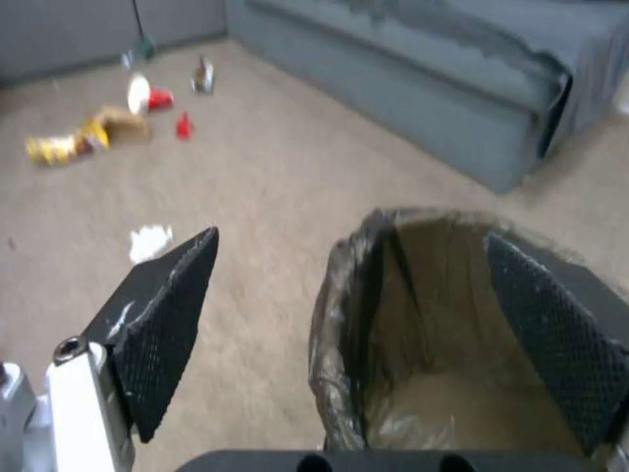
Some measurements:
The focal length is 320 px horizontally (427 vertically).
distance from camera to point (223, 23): 64.7 in
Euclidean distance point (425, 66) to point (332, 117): 13.4 in
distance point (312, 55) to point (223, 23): 29.1 in
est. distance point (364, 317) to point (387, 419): 6.7 in
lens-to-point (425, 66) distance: 32.4 in
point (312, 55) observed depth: 46.2 in
